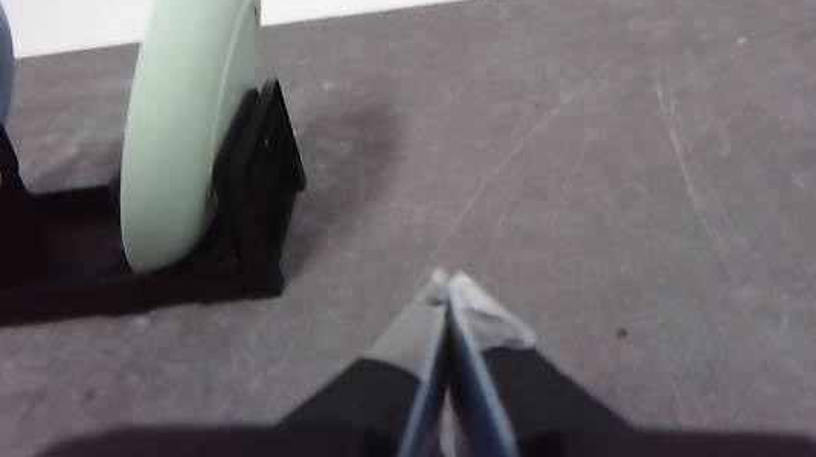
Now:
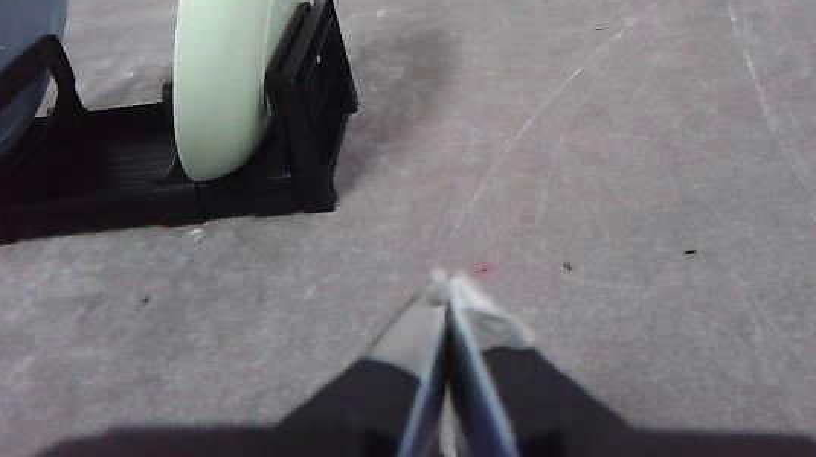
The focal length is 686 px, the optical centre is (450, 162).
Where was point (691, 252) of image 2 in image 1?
[623, 333]
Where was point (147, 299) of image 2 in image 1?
[90, 394]
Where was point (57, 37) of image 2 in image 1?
[0, 123]
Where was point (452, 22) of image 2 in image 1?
[398, 95]
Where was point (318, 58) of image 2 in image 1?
[265, 143]
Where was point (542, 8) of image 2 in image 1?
[484, 82]
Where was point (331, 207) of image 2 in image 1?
[278, 293]
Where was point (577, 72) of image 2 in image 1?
[517, 149]
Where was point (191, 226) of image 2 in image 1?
[136, 315]
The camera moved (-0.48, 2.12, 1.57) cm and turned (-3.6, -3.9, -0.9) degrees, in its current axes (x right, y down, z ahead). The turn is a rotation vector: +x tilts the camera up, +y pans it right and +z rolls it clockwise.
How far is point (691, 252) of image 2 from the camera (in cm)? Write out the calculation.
In image 1: (623, 333)
Lens distortion: small
With the camera's turn undone = (623, 333) rotated by (3.6, 3.9, 0.9) degrees = (668, 294)
Parallax in y = 294 - 252 = 42 px
Pixels from centre = 294 - 162 = 132 px
Depth = (focal length * move down - pixels from centre * move ahead) / parallax = (686 * 2.12 - 132 * 1.57) / 42 = (1454.32 - 207.24) / 42 = 1247.08 / 42 = 29.7 cm
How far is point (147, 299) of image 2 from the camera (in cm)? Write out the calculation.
In image 1: (90, 394)
Lens distortion: small
With the camera's turn undone = (90, 394) rotated by (3.6, 3.9, 0.9) degrees = (150, 335)
Parallax in y = 335 - 299 = 36 px
Pixels from centre = 335 - 162 = 173 px
Depth = (focal length * move down - pixels from centre * move ahead) / parallax = (686 * 2.12 - 173 * 1.57) / 36 = (1454.32 - 271.61) / 36 = 1182.71 / 36 = 32.9 cm
